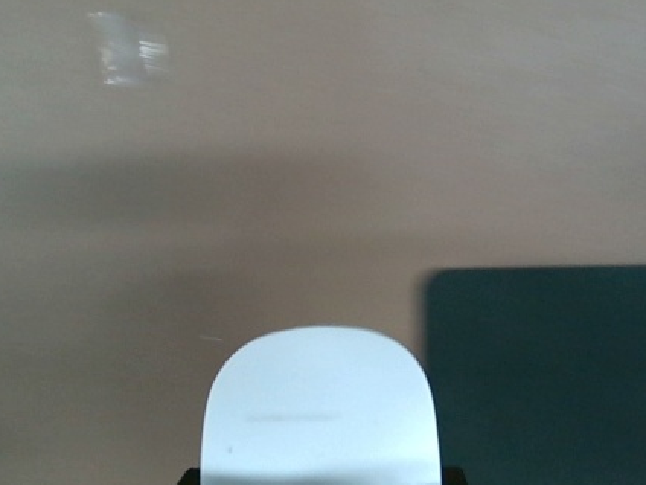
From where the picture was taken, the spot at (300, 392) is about 14 cm away.
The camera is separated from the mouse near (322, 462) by 14 cm.
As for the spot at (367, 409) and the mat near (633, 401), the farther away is the mat near (633, 401).
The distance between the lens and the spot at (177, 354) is 30 cm.
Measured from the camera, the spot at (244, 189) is 28 cm away.
